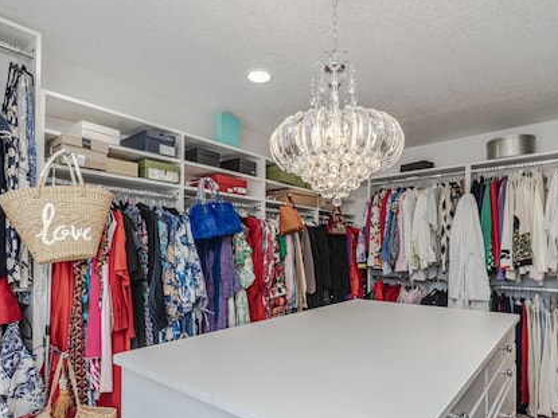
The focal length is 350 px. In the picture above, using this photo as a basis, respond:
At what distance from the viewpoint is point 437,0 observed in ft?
5.18

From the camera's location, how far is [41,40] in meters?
1.81

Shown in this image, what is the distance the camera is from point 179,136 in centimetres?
234

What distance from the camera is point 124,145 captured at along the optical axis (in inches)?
89.3

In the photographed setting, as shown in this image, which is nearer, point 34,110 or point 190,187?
point 34,110

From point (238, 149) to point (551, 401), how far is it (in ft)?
9.42

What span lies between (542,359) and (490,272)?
0.70m

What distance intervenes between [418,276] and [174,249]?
217 centimetres

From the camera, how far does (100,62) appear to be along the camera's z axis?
211 centimetres

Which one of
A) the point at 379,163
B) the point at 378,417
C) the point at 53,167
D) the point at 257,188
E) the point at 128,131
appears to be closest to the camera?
the point at 378,417

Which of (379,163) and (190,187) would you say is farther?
(190,187)

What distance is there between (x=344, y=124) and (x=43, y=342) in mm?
1687

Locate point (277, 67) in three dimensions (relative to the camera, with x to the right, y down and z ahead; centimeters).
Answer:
(-1, -83, 215)

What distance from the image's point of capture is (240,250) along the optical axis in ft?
8.12

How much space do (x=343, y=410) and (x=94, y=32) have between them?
201 cm

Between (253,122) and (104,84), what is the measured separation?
1205 mm

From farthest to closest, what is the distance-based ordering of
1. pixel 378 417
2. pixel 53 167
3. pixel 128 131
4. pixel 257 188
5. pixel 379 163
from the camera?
pixel 257 188
pixel 128 131
pixel 53 167
pixel 379 163
pixel 378 417

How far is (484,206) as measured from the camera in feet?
9.28

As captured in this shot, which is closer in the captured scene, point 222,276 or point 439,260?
point 222,276

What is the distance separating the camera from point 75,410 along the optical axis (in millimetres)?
1549

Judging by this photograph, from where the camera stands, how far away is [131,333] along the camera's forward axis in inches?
70.2

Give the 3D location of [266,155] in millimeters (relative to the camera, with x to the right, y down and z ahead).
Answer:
(-125, -513, 3472)

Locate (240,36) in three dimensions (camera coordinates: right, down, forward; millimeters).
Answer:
(-200, -858, 1835)
